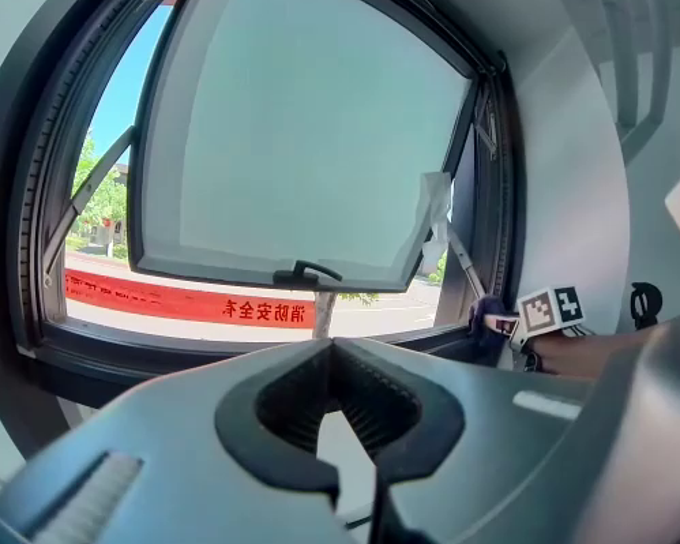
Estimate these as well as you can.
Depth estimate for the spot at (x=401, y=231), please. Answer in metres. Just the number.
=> 0.620
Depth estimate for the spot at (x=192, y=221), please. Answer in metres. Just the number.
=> 0.385
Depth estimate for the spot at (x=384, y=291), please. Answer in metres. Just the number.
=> 0.683
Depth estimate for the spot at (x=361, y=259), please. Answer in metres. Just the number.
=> 0.614
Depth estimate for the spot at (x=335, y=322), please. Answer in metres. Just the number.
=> 4.362
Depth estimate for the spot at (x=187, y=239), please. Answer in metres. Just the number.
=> 0.398
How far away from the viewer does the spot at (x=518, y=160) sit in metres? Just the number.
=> 0.397
